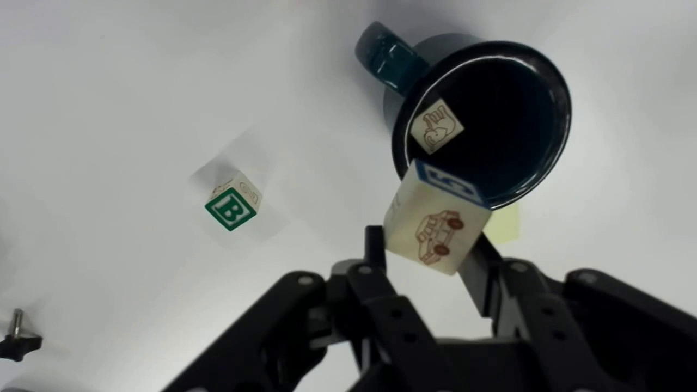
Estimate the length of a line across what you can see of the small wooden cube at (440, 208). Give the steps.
Actual size ≈ 3.7 cm
Edge pixels: (415, 261), (456, 177)
Size in pixels = √((456 - 415)² + (261 - 177)²) = 93 px
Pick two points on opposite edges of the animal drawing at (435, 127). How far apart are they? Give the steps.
Actual size ≈ 2.3 cm
Edge pixels: (423, 138), (450, 115)
Size in pixels = √((450 - 423)² + (138 - 115)²) = 35 px
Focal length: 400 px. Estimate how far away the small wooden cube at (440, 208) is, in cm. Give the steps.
Distance from the camera = focal length · actual size / size in pixels = 400 · 3.7 / 93 = 15.9 cm
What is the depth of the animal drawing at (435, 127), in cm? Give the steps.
Distance from the camera = focal length · actual size / size in pixels = 400 · 2.3 / 35 = 26.3 cm
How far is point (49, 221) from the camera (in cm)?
35.3
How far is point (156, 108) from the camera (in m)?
0.308
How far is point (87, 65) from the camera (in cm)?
29.1
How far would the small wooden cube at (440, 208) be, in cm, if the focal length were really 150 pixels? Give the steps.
Distance from the camera = focal length · actual size / size in pixels = 150 · 3.7 / 93 = 6.0 cm
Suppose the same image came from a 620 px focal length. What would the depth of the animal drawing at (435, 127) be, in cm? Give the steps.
Distance from the camera = focal length · actual size / size in pixels = 620 · 2.3 / 35 = 40.7 cm
